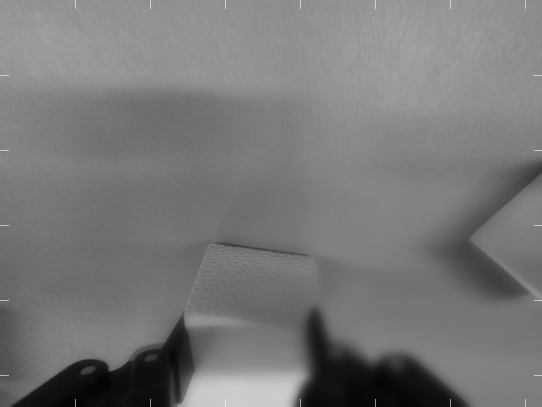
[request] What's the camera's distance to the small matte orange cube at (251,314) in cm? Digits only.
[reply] 13.8
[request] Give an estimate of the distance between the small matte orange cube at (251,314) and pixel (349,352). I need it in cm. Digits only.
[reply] 4.3
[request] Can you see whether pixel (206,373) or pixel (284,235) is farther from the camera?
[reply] pixel (284,235)
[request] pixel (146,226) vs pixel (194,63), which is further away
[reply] pixel (146,226)
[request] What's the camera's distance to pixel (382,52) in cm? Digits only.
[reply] 15.3
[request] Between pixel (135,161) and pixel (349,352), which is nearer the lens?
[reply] pixel (349,352)
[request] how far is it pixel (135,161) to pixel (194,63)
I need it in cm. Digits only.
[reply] 5.9
